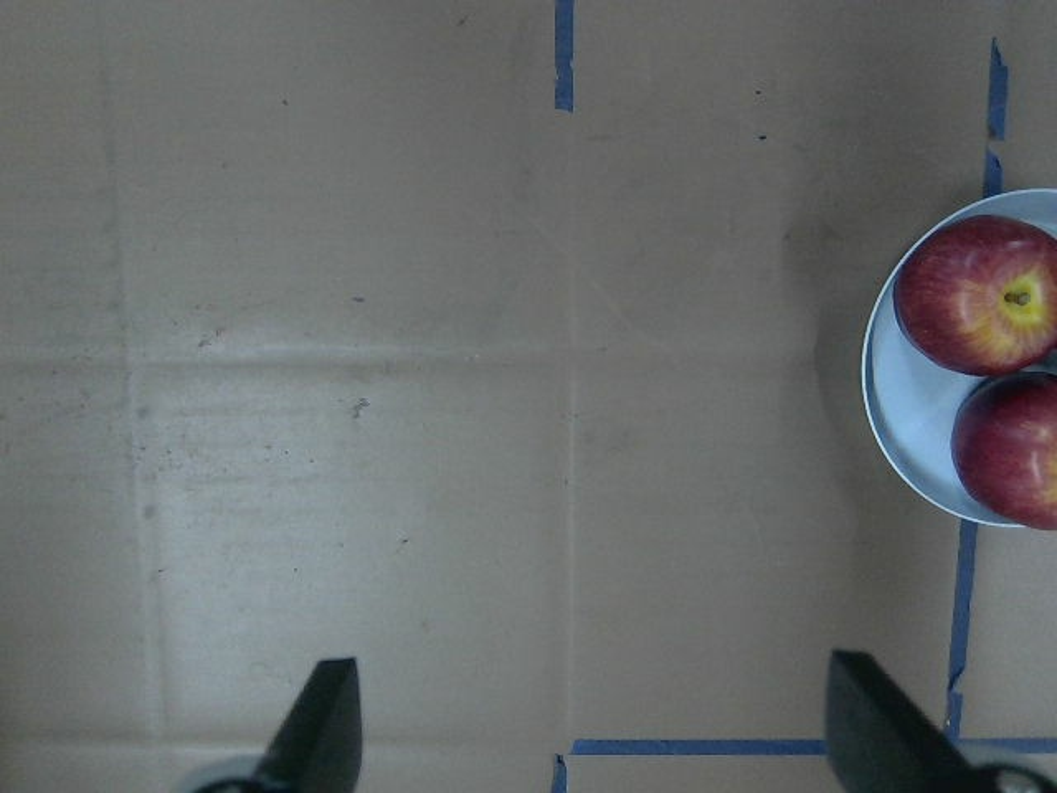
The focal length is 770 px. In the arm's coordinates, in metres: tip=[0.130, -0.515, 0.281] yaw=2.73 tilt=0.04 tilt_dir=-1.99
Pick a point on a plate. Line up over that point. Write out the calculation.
Plate: at (912, 395)
Going straight down, the gripper lands at: (557, 470)
Offset right in the picture: about 0.199 m
Offset up in the picture: about 0.038 m
Picture right, in the arm's axes = (cos(yaw), sin(yaw)) = (cos(2.73), sin(2.73)) = (-0.916, 0.400)
Picture up, in the arm's axes = (-sin(yaw), cos(yaw)) = (-0.400, -0.916)
Move = offset right * picture right + offset up * picture up = 0.199 * (-0.916, 0.400) + 0.038 * (-0.400, -0.916) = (-0.197, 0.045) m
Goal = tip + move = (0.130, -0.515) + (-0.197, 0.045) = (-0.067, -0.470) m
Length of the move = sqrt((-0.197)^2 + 0.045^2) = 0.202 m
Already lined up (within 0.02 m)? 0.202 >= 0.02, so no
